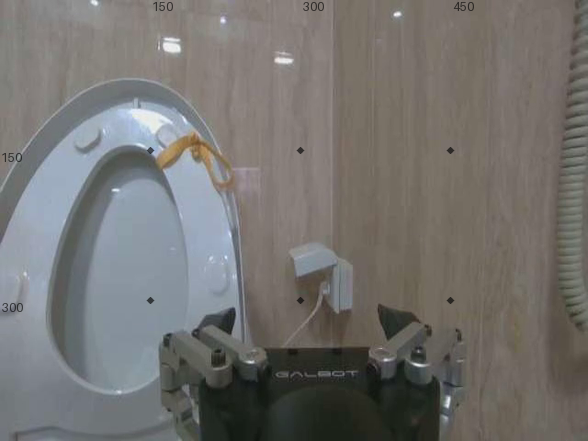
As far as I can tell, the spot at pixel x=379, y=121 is 591 millimeters from the camera.
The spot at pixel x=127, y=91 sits 549 millimeters from the camera.
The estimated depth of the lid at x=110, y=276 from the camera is 507 millimeters.
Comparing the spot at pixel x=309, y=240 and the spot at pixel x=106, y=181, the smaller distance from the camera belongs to the spot at pixel x=106, y=181.
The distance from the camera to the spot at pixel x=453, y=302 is 397 millimeters.
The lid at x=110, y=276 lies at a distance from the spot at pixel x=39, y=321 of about 105 millimeters.
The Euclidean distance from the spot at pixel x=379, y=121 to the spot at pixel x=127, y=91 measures 487 millimeters.
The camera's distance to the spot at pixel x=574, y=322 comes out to 255 millimeters.
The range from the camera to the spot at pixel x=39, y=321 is 423 millimeters.
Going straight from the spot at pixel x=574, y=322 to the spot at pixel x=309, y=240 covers 609 millimeters.
